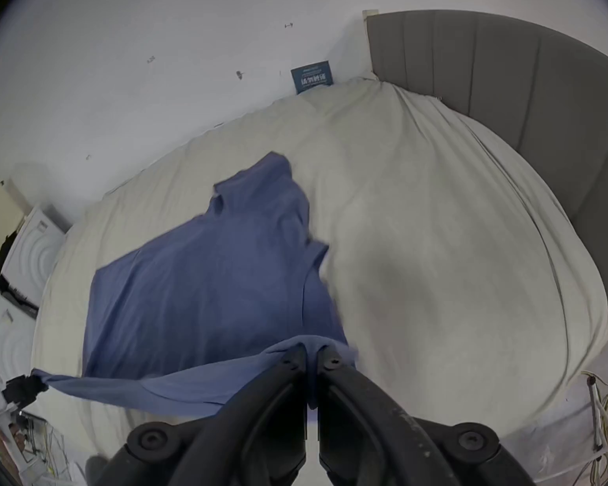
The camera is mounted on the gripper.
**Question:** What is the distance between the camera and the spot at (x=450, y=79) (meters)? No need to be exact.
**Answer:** Somewhere near 0.36 meters.

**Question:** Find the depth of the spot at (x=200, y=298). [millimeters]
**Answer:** I'd say 320 millimeters.

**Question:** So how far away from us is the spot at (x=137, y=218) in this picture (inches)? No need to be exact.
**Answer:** Approximately 22 inches.

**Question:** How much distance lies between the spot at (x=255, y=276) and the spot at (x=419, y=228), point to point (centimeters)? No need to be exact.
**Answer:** Just about 24 centimeters.

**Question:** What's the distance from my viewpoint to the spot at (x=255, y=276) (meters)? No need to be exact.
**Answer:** Approximately 0.31 meters.

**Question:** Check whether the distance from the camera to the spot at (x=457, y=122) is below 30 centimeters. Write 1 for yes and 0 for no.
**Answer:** 0

